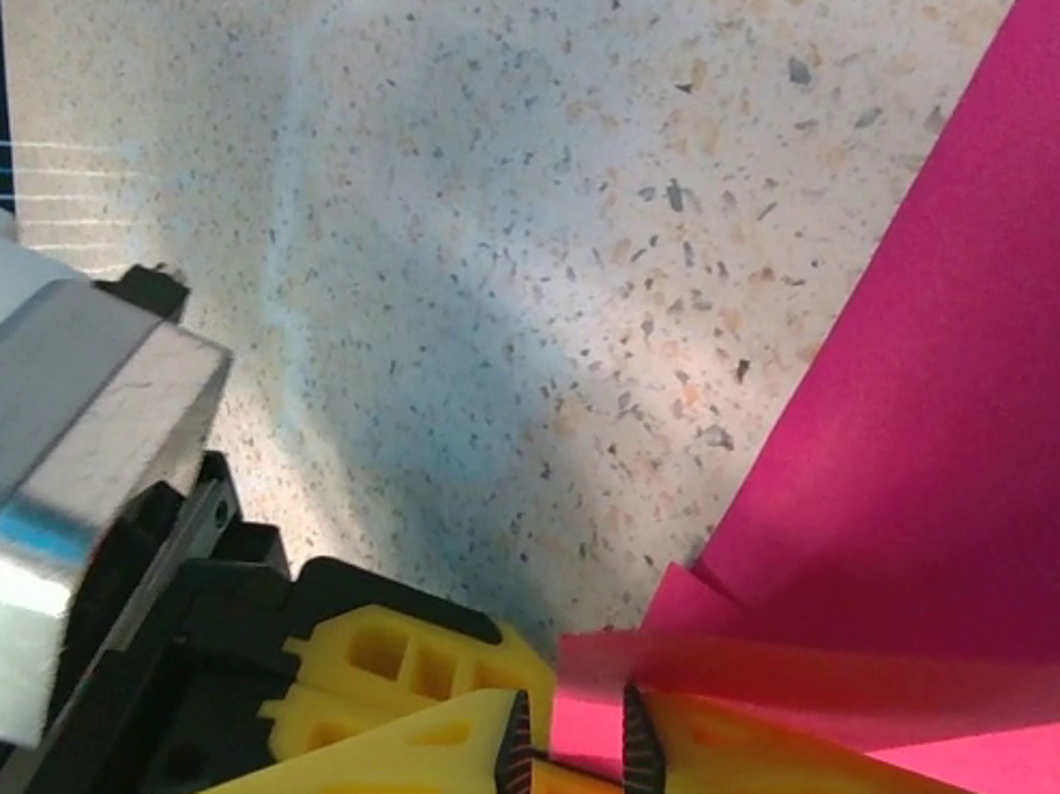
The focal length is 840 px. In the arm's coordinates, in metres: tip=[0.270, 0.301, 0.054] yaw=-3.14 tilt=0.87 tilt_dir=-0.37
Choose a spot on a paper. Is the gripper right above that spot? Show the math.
Paper: at (998, 475)
Going straight down, the gripper lands at: (798, 619)
Error right in the image ≈ 0.026 m
Error up in the image ≈ 0.026 m
Image right, in the arm's axes = (cos(yaw), sin(yaw)) = (cos(-3.14), sin(-3.14)) = (-1.000, -0.002)
Image up, in the arm's axes = (-sin(yaw), cos(yaw)) = (0.002, -1.000)
Move = error right × image right + error up × image up = 0.026 × (-1.000, -0.002) + 0.026 × (0.002, -1.000) = (-0.026, -0.026) m
Goal = tip + move = (0.270, 0.301) + (-0.026, -0.026) = (0.244, 0.275) m
Distance to move = √((-0.026)² + (-0.026)²) = 0.037 m
Lined up (within 0.02 m)? 0.037 ≥ 0.02, so no
